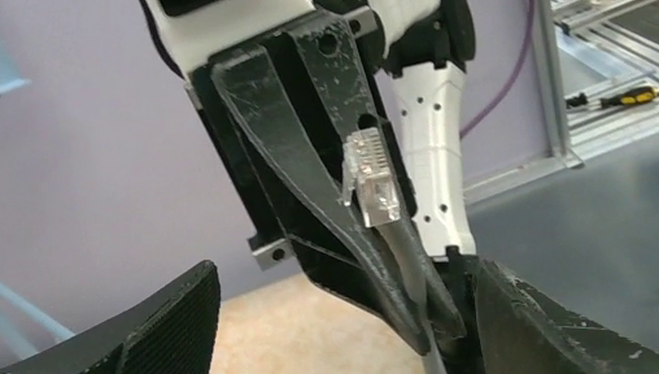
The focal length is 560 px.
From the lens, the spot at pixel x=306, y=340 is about 28.9 inches away.
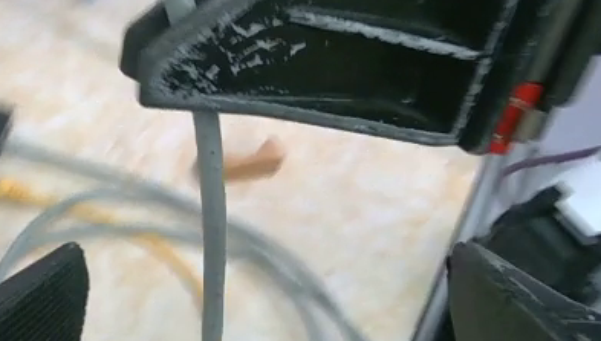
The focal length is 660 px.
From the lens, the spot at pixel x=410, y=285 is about 23.3 inches away.
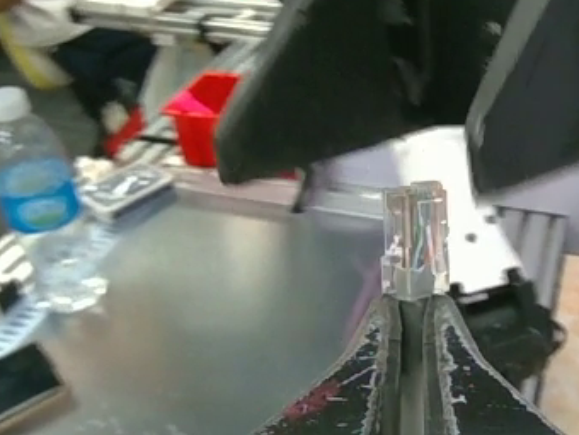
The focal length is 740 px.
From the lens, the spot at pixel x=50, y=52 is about 66.9 inches away.
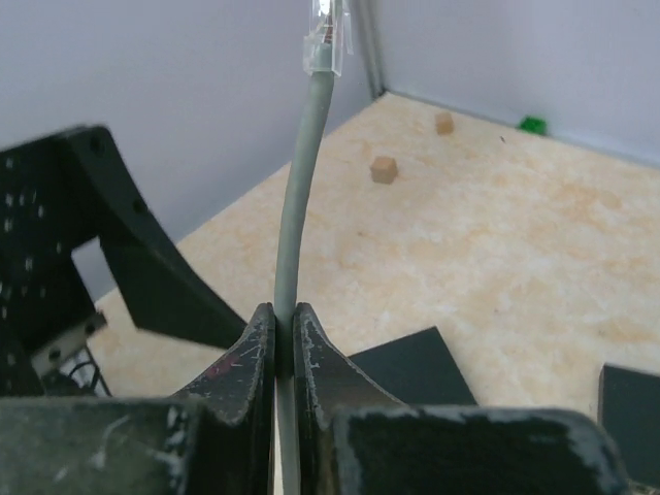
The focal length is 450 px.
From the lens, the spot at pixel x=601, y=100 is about 25.1 inches away.
